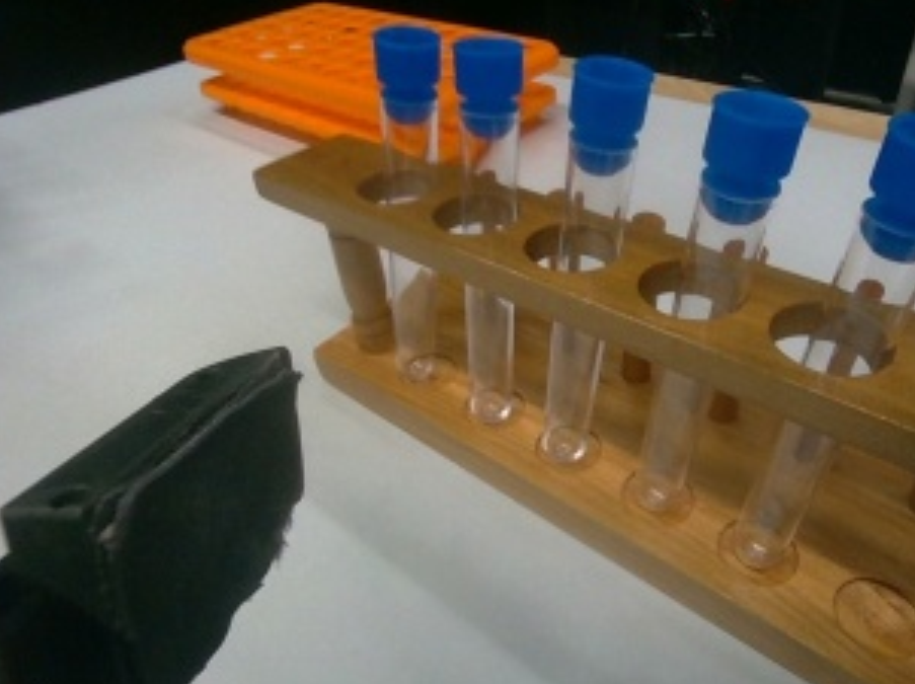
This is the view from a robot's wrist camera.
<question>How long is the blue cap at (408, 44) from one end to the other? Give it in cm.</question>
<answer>approx. 2.2 cm</answer>
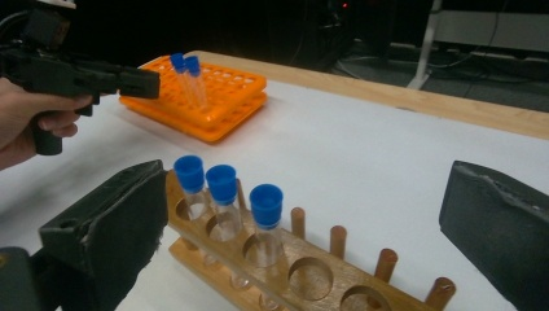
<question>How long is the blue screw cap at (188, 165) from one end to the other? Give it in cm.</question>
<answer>approx. 2.1 cm</answer>
